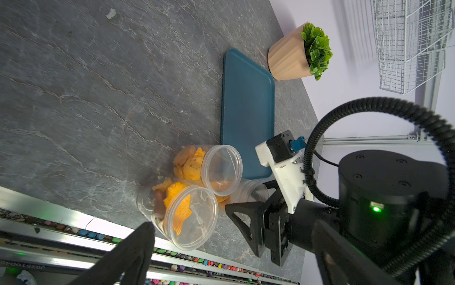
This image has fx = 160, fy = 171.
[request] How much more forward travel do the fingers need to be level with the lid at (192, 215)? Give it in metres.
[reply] about 0.066 m
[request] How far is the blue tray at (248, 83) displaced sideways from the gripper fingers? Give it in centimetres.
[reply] 5.4 cm right
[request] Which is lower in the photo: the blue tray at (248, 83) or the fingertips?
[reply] the fingertips
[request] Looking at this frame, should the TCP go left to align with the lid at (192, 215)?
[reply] yep
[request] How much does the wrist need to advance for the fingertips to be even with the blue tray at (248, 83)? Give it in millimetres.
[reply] about 390 mm
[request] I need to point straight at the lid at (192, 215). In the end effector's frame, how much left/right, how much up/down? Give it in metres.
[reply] 0.043 m left, 0.067 m down
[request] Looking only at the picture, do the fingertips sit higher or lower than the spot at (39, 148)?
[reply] lower
